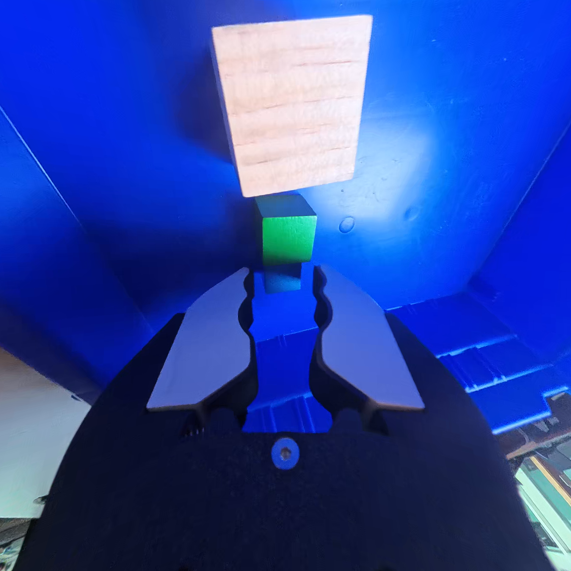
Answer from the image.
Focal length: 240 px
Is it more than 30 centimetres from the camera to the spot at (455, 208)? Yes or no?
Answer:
no
